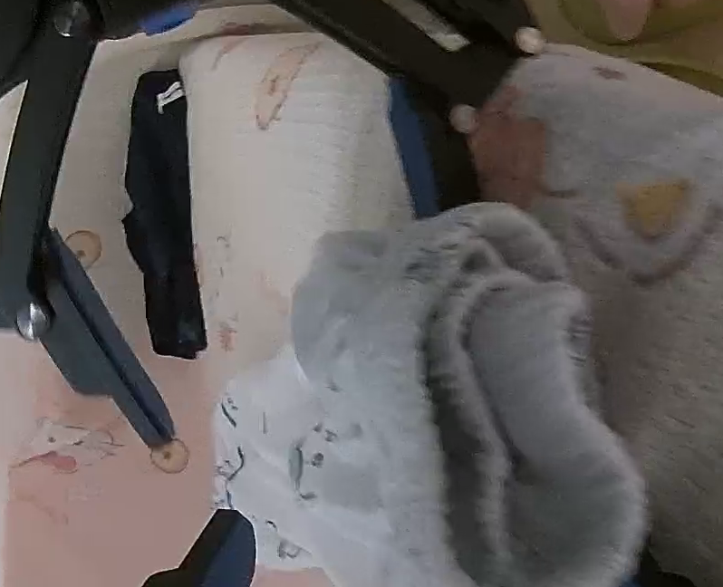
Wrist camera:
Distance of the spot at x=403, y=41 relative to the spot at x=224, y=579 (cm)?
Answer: 10.7
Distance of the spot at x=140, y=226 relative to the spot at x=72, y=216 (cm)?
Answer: 12.0
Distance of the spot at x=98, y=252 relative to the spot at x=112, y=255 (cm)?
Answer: 2.1
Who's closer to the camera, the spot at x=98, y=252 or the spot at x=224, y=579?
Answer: spot at x=224, y=579
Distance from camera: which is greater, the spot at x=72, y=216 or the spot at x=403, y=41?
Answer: spot at x=72, y=216
